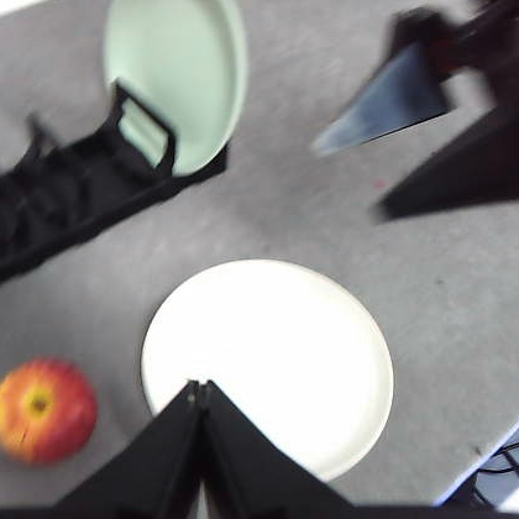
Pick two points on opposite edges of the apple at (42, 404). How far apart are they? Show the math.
Physical size ≈ 7.3 cm
Opposite edges: (42, 358), (42, 464)
Size in pixels = 464 - 358 = 106 px
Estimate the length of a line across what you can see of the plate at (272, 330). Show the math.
Physical size ≈ 20.7 cm
Opposite edges: (157, 312), (390, 404)
Size in pixels = √((390 - 157)² + (404 - 312)²) = 251 px
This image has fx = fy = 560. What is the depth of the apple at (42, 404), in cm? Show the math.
Depth = focal length · physical size / size in pixels = 560 · 7.3 / 106 = 38.6 cm
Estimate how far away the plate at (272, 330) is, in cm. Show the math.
Depth = focal length · physical size / size in pixels = 560 · 20.7 / 251 = 46.2 cm
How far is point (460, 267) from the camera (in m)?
0.547
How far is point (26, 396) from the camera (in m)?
0.391
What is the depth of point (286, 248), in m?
0.555
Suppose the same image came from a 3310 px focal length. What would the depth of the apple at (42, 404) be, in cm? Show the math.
Depth = focal length · physical size / size in pixels = 3310 · 7.3 / 106 = 228.0 cm
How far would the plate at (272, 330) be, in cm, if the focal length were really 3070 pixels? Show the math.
Depth = focal length · physical size / size in pixels = 3070 · 20.7 / 251 = 253.2 cm
